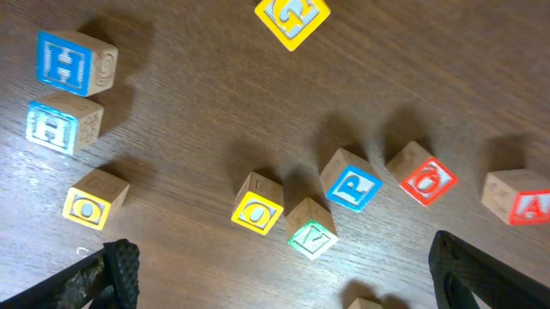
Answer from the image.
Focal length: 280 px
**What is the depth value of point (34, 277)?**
280 mm.

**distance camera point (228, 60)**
It's about 192 mm away.

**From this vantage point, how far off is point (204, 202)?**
Roughly 240 mm.

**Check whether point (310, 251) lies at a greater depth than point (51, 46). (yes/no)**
yes

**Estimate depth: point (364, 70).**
It's 194 mm away.

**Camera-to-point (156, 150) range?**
Approximately 220 mm.

